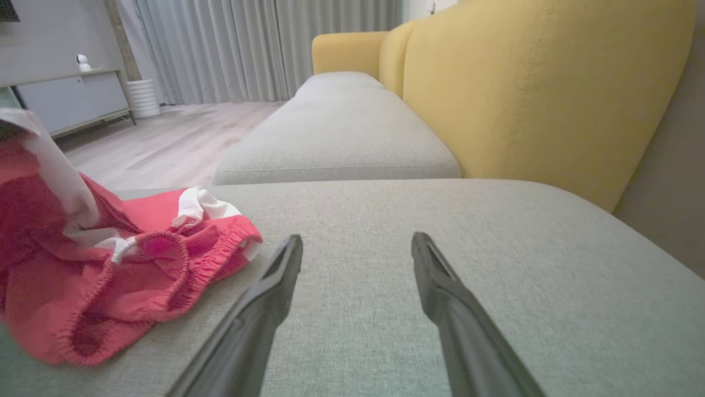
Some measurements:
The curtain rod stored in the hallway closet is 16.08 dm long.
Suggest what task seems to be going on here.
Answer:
The gripper seems to be about to pick up or tidy the crumpled red and white garment on the sofa.
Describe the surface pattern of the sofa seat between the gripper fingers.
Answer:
It is a plain grey surface with a fine woven texture and no bold pattern.
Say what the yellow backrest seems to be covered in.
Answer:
It seems to be covered in fabric upholstery.
Let me check the distance from point (546, 307) to the low cabinet at (72, 100). (in centimeters) Tell me briefly.
Answer:
~295.8cm
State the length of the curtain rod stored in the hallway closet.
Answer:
The curtain rod in the hallway closet is 16.08 dm long.
